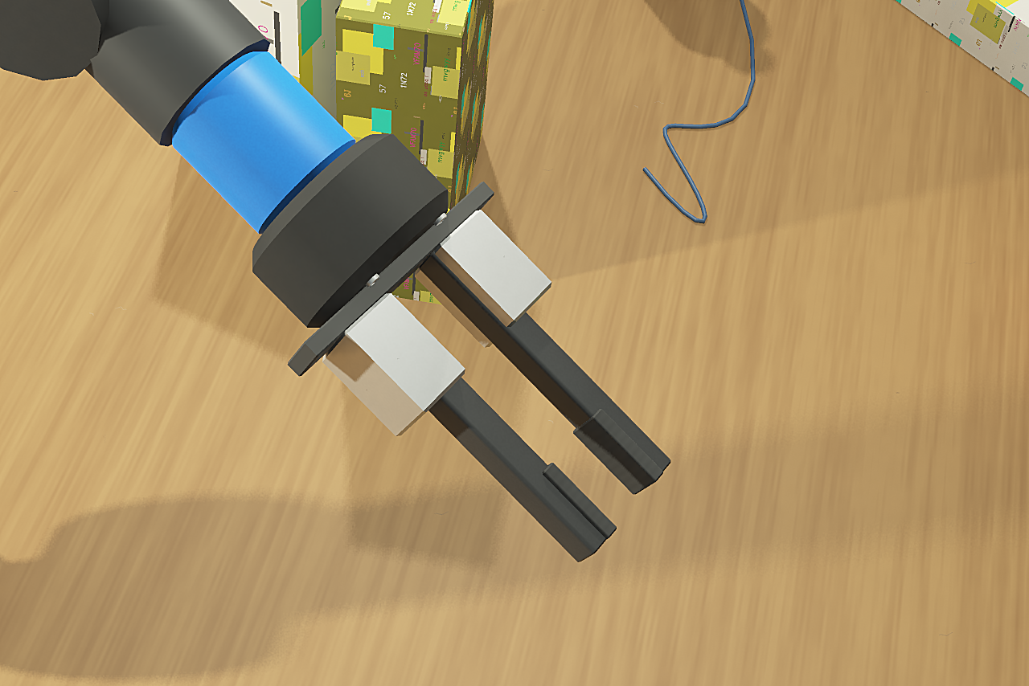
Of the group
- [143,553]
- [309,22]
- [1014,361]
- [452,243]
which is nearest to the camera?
[452,243]

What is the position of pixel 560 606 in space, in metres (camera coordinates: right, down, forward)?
(0.024, 0.139, 0.854)

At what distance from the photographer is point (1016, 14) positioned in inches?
44.18

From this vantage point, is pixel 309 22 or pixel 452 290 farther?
pixel 309 22

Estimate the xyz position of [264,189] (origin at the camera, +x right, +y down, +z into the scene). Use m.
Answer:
(-0.077, -0.047, 0.498)

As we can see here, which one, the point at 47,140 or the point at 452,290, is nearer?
the point at 452,290

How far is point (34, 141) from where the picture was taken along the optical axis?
103.8cm

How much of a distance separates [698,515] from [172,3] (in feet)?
1.625

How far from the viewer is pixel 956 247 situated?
1045mm

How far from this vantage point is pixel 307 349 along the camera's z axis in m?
0.487

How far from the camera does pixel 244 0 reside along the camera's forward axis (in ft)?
2.999

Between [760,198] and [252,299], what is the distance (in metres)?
0.337

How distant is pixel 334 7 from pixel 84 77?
22.6cm

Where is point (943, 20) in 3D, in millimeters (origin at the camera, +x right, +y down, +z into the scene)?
(311, -234, 1173)

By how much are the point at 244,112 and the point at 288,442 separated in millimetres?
432

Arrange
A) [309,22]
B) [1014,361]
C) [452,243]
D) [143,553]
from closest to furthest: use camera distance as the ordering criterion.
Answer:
1. [452,243]
2. [143,553]
3. [309,22]
4. [1014,361]

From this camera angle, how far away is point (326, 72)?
0.973 meters

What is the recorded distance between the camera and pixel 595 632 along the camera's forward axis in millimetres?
846

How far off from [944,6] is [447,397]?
0.786m

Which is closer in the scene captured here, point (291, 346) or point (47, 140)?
point (291, 346)

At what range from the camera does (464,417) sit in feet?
1.648

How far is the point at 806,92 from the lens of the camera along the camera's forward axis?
3.702 ft

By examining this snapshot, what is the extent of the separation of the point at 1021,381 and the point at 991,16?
0.983 feet
